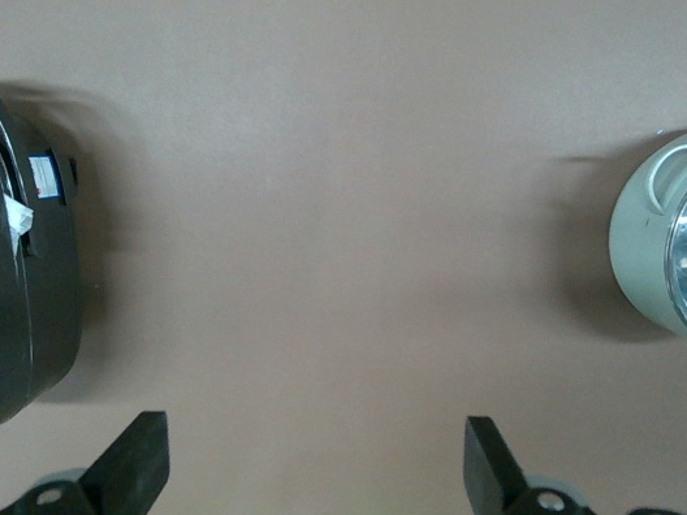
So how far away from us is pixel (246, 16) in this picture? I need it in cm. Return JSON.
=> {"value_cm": 58.5}
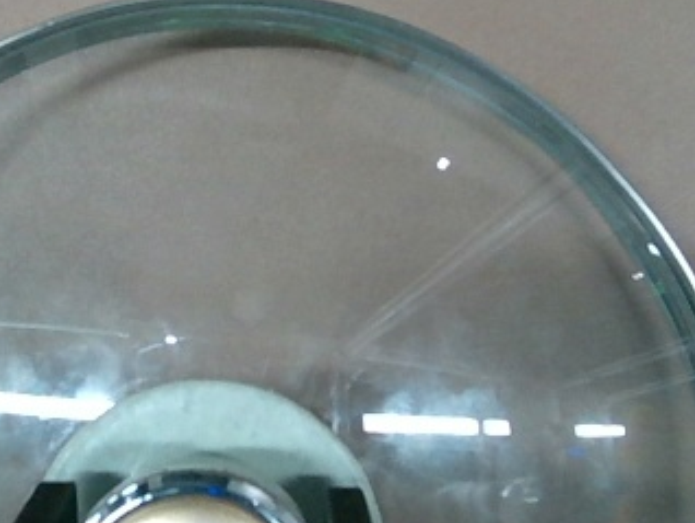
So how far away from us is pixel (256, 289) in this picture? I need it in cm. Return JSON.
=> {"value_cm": 20.8}
